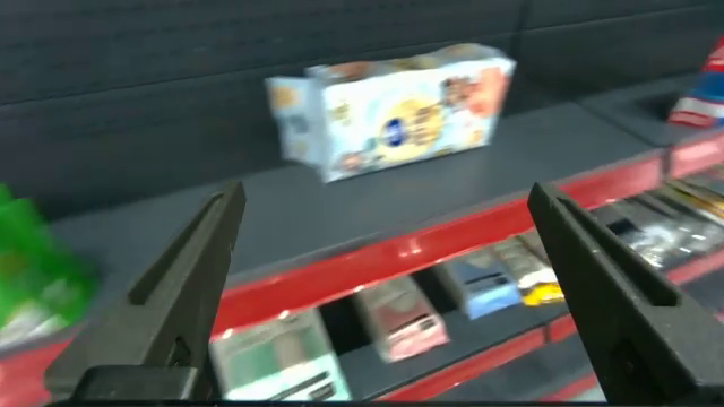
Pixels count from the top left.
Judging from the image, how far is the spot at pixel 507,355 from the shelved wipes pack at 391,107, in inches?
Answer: 23in
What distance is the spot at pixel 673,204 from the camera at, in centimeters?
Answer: 93cm
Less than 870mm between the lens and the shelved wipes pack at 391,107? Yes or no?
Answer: Yes
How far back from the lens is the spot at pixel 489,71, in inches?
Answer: 15in
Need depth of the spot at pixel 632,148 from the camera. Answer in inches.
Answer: 18in
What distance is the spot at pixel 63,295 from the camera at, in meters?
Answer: 0.28m
